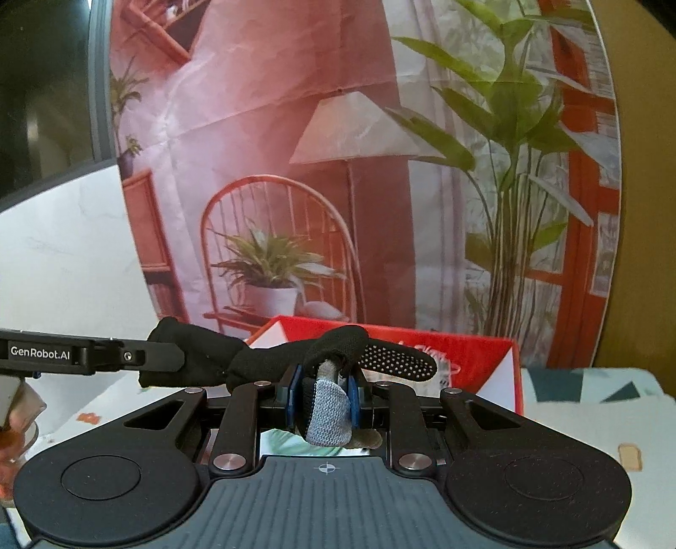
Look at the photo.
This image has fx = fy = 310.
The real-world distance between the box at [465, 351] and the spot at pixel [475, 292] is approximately 0.252 meters.
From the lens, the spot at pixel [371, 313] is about 0.653 meters away.
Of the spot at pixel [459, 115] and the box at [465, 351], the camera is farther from the spot at pixel [459, 115].
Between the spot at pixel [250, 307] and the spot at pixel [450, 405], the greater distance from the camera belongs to the spot at pixel [250, 307].
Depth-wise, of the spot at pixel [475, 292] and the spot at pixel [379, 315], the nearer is the spot at pixel [475, 292].
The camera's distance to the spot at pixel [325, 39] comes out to 0.433 meters.
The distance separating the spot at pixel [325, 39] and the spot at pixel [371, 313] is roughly 0.558 meters.
